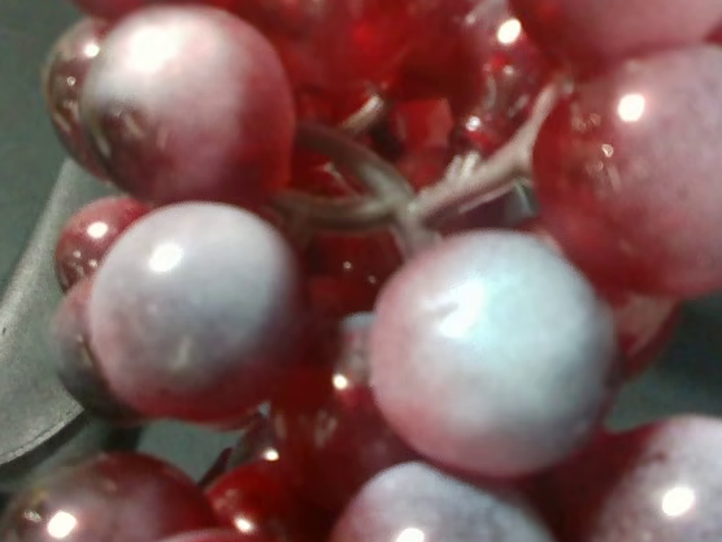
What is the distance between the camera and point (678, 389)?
~33.7 cm
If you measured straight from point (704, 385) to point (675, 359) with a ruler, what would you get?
~1.6 cm
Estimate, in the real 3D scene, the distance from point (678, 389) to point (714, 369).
~2.0 cm
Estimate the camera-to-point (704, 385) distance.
~33.8 cm
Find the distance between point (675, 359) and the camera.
~34.5 cm
